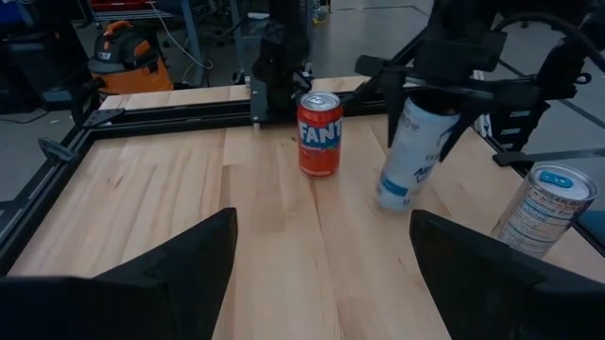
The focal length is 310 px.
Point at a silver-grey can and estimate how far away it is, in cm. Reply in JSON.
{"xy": [555, 195], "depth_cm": 27.3}
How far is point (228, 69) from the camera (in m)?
2.946
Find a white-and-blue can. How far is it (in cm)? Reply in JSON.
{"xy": [425, 127], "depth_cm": 32.6}
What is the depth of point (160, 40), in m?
3.323
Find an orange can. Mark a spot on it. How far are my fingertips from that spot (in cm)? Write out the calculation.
Where the fingertips would meet: at (332, 226), depth ≈ 11.0 cm
Orange can: at (319, 109), depth ≈ 41.3 cm
Ahead = object depth - fingertip depth = 41.3 - 11.0 = 30.3 cm
Right of the fingertips ≈ 1.1 cm
Down from the fingertips ≈ -10.5 cm
Total distance = √(ahead² + right² + down²) = √(30.3² + 1.1² + (-10.5)²) = 32.1 cm
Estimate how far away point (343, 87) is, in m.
0.721
